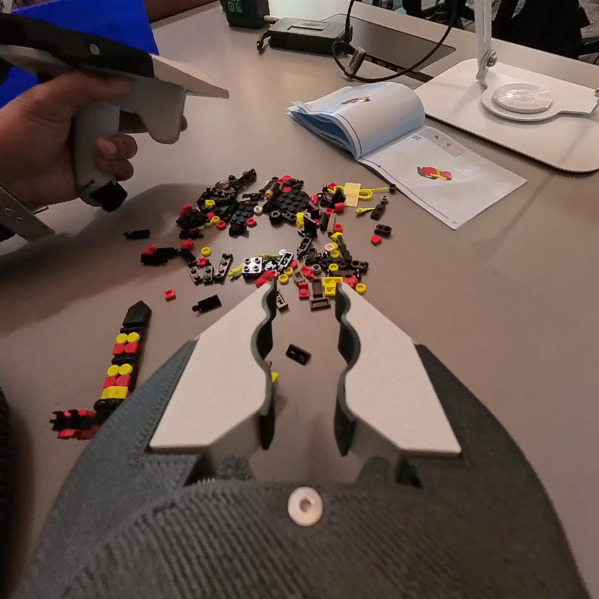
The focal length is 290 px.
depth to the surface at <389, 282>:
23 cm
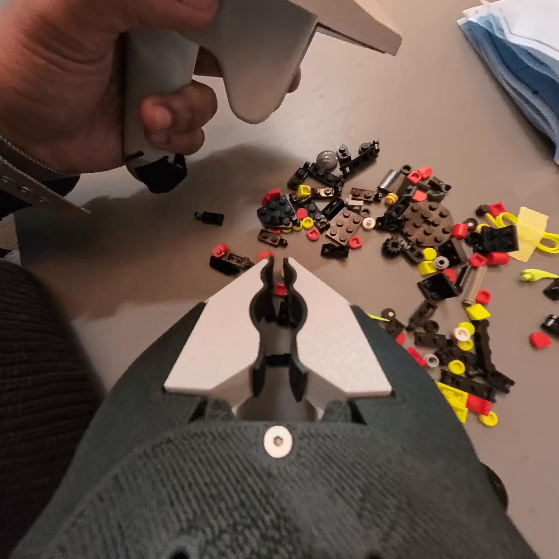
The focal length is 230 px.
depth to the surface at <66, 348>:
17 cm
